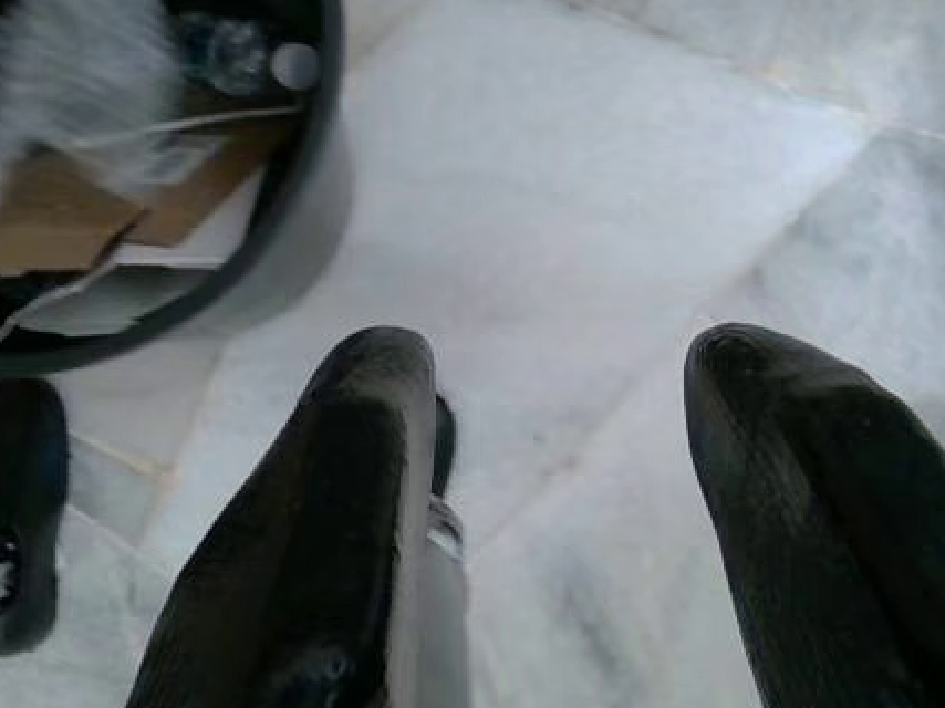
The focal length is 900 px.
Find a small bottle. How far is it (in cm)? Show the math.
Location: (229, 54)
Opposite edges: (239, 93), (251, 21)
Size in the image = √((251 − 239)² + (93 − 21)²) = 73 px
True size ≈ 4.1 cm
Depth = focal length × true size ÷ size in the image = 900 × 4.1 ÷ 73 = 50.5 cm
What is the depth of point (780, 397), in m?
0.07
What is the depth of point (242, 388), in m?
0.66
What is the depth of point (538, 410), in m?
0.64
